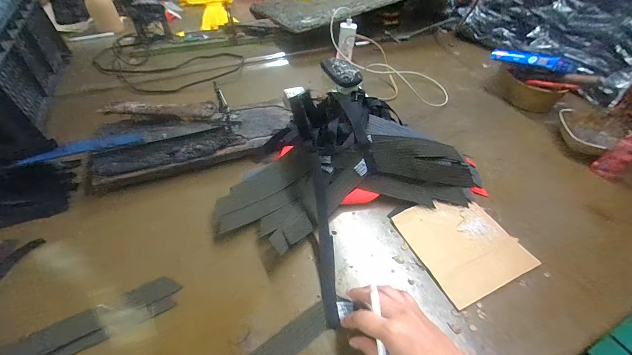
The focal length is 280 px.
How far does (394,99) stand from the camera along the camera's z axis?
0.72 metres

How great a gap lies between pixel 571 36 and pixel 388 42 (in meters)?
0.51

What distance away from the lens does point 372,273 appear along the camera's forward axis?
40.1cm

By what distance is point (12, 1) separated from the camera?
629 millimetres

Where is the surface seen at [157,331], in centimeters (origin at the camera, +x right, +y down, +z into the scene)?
(-19.0, 18.4, 33.5)

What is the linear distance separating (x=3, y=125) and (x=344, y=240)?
23.33 inches

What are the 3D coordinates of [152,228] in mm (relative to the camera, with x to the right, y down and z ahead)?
(-264, 82, 454)

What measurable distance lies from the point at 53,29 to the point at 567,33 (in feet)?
4.55

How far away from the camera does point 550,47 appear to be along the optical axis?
2.652ft

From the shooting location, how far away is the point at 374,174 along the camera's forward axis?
0.47m

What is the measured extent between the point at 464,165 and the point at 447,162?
37 mm

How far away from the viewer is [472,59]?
37.89 inches

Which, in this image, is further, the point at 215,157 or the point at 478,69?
the point at 478,69

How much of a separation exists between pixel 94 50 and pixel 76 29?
34.5cm

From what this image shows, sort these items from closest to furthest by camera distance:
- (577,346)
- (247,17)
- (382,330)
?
(382,330)
(577,346)
(247,17)

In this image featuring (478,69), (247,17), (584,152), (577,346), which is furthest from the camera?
(247,17)

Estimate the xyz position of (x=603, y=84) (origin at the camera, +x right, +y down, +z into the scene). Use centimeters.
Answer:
(73.4, -23.8, 71.8)

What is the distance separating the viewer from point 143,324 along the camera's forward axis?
335 mm

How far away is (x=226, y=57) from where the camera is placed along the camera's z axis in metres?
0.83

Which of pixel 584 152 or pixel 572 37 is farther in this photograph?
pixel 572 37

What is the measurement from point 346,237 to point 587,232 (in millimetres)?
726

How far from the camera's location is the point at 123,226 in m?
0.45

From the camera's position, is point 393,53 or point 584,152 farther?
point 393,53
